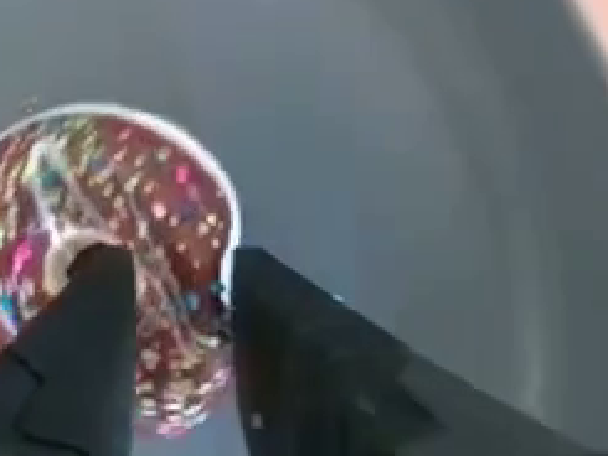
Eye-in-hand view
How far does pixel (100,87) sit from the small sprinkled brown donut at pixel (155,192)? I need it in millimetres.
26 millimetres
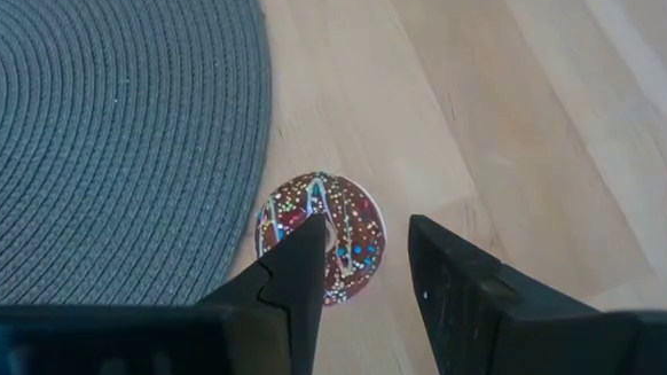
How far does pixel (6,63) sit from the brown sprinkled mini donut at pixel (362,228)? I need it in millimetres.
204 millimetres
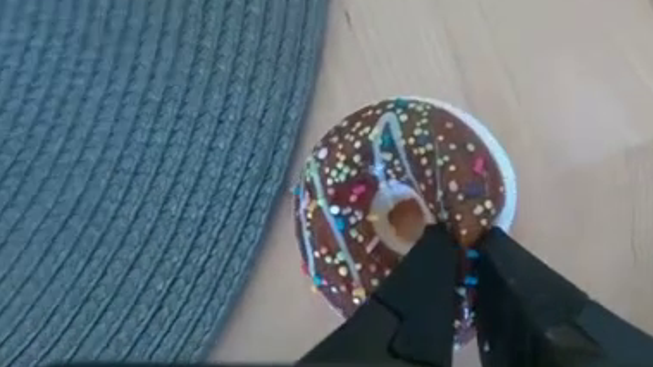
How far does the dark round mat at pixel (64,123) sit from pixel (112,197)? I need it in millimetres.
25 millimetres
